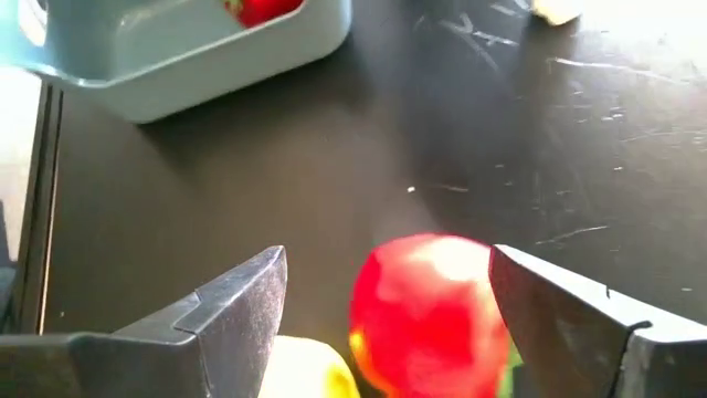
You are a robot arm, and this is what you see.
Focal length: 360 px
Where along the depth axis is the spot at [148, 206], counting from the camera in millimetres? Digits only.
227
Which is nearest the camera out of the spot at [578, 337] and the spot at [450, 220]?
spot at [578, 337]
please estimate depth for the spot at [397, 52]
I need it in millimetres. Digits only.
234
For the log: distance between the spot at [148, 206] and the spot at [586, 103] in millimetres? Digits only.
270
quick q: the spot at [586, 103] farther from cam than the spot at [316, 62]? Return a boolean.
False
